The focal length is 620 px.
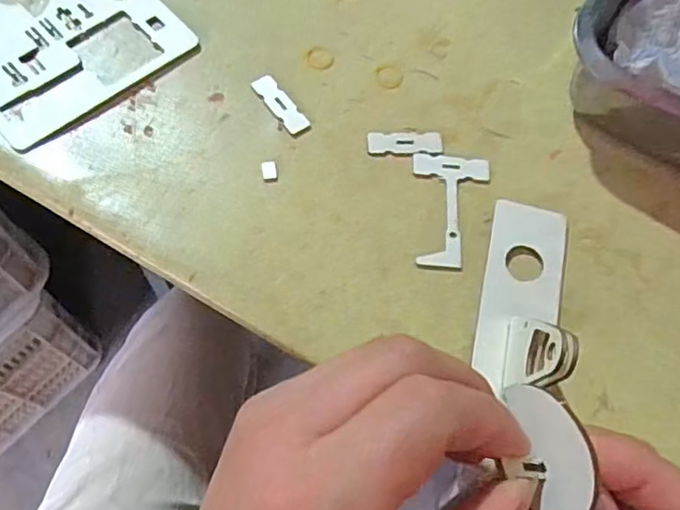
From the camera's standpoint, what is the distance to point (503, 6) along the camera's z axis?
467 mm

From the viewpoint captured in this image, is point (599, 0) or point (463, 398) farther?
point (599, 0)

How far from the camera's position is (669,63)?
441 mm

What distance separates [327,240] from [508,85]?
7.02 inches

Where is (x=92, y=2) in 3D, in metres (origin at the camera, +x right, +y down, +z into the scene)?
(-0.179, -0.182, 0.435)

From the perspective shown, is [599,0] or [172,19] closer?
[599,0]

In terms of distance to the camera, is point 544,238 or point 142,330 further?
point 142,330

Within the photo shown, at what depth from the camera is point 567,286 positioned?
38.3 centimetres

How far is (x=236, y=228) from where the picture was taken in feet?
1.238

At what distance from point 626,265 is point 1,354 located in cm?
76.7

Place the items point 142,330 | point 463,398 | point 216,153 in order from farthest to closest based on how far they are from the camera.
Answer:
1. point 142,330
2. point 216,153
3. point 463,398

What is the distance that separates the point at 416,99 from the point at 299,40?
9.5cm

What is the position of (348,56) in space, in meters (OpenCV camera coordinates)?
(0.006, -0.141, 0.438)

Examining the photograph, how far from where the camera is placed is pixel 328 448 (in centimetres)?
16.7

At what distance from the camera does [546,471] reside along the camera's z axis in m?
0.201

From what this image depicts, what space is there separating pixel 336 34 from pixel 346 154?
10.2cm

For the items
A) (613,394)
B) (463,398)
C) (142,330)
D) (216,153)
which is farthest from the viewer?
(142,330)

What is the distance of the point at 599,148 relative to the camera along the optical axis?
16.61 inches

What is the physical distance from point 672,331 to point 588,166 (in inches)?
4.57

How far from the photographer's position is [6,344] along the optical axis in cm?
79.3

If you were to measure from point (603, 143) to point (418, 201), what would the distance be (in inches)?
5.26

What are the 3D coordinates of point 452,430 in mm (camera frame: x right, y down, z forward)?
(30, 47, 169)

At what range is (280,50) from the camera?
43.2 cm
